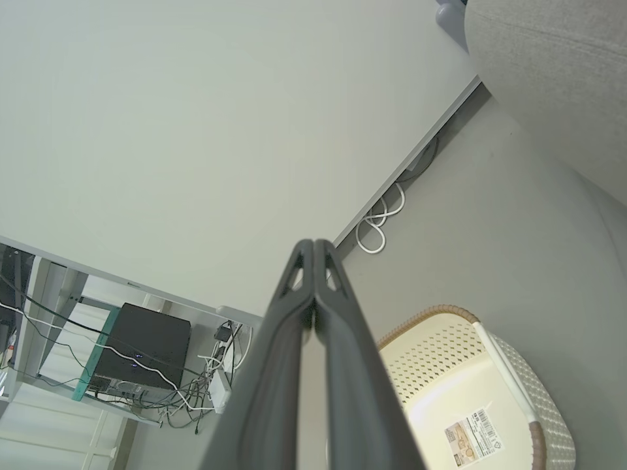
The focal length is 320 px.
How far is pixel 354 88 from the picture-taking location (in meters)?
0.66

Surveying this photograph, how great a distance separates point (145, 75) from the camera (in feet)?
1.97

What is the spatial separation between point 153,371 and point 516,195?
2025 millimetres

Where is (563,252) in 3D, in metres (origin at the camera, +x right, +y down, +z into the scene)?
(0.382, 0.028, 0.474)

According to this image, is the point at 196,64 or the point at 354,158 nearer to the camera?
the point at 196,64

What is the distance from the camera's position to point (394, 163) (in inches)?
30.78

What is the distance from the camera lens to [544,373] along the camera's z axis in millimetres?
431

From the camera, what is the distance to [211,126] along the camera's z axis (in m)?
0.68

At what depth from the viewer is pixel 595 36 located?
0.19 meters

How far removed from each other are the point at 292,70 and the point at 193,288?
661 millimetres

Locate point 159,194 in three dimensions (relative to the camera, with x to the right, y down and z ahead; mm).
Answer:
(-365, -95, 753)

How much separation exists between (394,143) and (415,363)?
0.49m

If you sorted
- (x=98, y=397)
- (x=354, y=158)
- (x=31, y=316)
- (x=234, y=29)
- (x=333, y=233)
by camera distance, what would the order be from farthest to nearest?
1. (x=98, y=397)
2. (x=31, y=316)
3. (x=333, y=233)
4. (x=354, y=158)
5. (x=234, y=29)

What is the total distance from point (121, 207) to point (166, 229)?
0.11 m

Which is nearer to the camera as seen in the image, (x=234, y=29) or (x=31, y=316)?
(x=234, y=29)

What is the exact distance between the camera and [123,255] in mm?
845

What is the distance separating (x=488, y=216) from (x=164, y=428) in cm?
205.1

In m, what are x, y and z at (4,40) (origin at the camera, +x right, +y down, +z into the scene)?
(-0.549, -0.347, 0.532)

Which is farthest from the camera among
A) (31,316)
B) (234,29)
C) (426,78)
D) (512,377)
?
(31,316)

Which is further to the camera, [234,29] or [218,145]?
[218,145]

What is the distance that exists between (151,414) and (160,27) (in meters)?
2.24

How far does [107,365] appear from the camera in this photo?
5.700 ft

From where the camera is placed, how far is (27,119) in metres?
0.62
